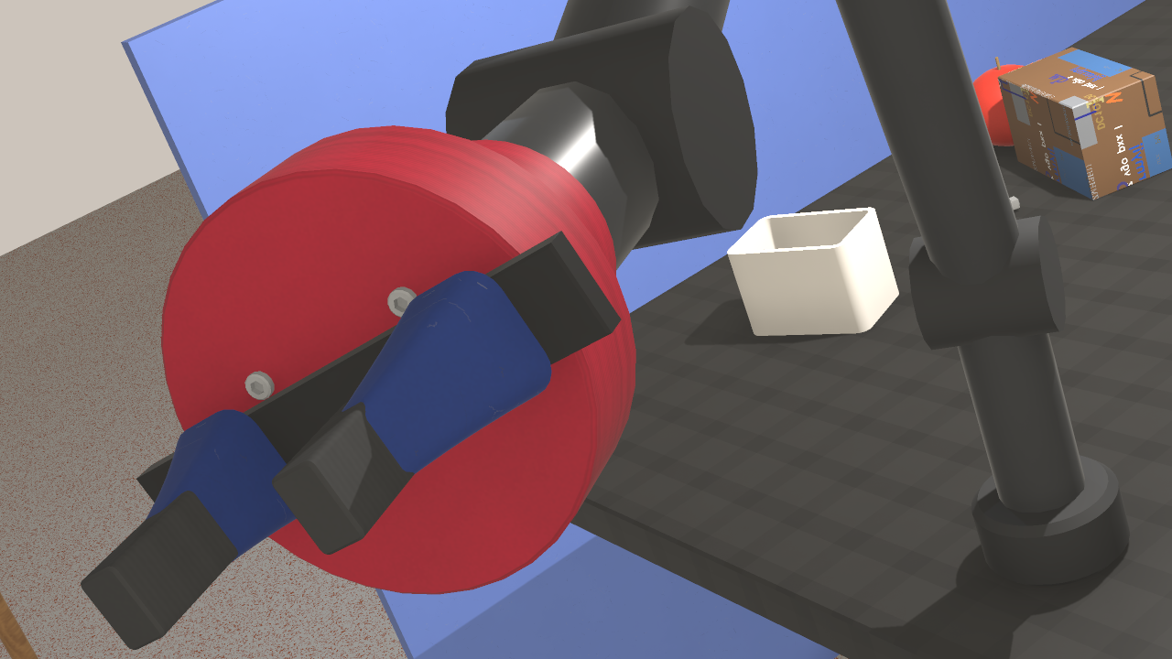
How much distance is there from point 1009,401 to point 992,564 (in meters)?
0.093

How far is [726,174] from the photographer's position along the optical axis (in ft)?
1.221

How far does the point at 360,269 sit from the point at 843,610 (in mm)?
579

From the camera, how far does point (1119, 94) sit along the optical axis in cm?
110.3

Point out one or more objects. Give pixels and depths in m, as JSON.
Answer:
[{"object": "box", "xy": [1086, 122], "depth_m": 1.105}]

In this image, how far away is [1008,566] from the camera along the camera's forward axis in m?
0.757

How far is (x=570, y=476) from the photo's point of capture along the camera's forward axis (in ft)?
0.857

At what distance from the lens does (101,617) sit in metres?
2.515

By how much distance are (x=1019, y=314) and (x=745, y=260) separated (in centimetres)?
39.8

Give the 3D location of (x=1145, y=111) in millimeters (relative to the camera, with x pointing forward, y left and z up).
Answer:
(1111, -392, 153)

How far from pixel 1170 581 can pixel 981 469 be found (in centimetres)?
15.2

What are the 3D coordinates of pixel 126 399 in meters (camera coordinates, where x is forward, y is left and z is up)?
(3.418, 0.989, -0.151)

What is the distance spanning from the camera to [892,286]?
1089 mm

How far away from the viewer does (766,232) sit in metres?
1.130

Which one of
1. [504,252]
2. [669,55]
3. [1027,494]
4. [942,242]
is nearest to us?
[504,252]

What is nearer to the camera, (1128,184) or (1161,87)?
(1128,184)

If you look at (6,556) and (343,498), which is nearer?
(343,498)

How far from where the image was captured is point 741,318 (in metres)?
1.150
